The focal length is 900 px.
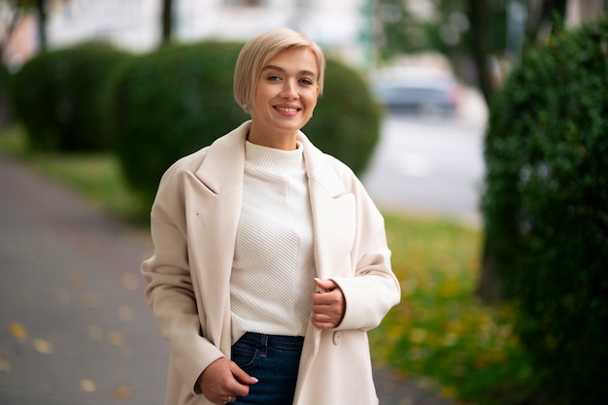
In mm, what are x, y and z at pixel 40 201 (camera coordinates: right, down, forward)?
(-4061, -15, 13906)

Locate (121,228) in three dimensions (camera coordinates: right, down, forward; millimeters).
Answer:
(-2333, 336, 11570)

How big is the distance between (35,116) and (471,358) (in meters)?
16.2

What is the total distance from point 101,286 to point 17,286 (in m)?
0.75

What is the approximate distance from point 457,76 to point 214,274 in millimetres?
56428

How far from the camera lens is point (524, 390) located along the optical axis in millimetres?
5770

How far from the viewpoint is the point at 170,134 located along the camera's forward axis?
10.7 meters

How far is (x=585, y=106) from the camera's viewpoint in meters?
4.58

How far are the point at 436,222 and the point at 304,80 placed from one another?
37.2ft

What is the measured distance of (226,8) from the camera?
57594 millimetres

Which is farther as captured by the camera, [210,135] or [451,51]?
[451,51]

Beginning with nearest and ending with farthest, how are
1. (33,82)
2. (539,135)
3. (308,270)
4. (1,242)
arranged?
(308,270), (539,135), (1,242), (33,82)

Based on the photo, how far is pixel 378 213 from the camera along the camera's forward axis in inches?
102

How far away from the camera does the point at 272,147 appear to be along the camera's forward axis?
98.8 inches

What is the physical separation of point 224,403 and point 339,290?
44 cm

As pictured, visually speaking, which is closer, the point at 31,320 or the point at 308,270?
the point at 308,270

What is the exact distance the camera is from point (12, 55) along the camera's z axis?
76.1 metres

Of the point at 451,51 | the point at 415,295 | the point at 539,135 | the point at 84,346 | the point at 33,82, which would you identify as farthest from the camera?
the point at 451,51

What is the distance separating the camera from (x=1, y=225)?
11352mm

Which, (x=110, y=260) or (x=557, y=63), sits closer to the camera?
(x=557, y=63)

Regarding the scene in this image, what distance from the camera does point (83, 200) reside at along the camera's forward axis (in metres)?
14.2

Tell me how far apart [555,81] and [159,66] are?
6643 mm

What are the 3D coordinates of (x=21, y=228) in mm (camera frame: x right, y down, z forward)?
(-3517, 327, 11258)
